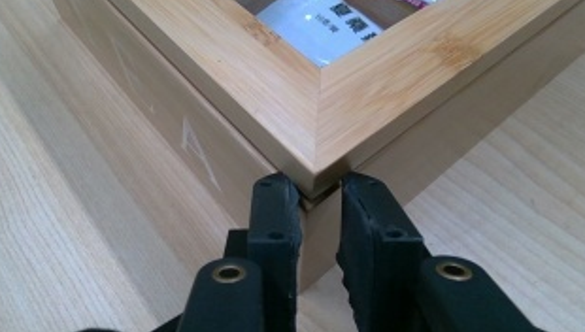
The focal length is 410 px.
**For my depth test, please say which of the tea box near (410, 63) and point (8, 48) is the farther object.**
Point (8, 48) is farther.

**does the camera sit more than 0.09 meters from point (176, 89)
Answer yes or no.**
yes

